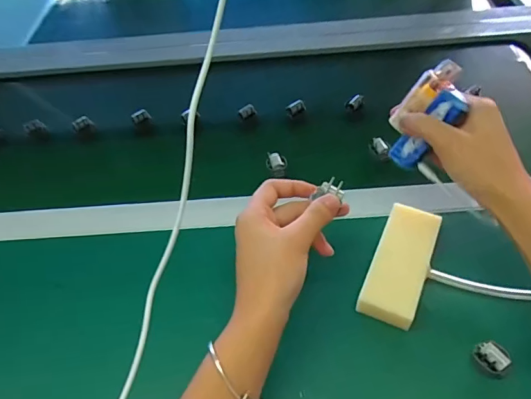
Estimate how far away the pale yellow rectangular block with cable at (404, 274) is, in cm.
40.9
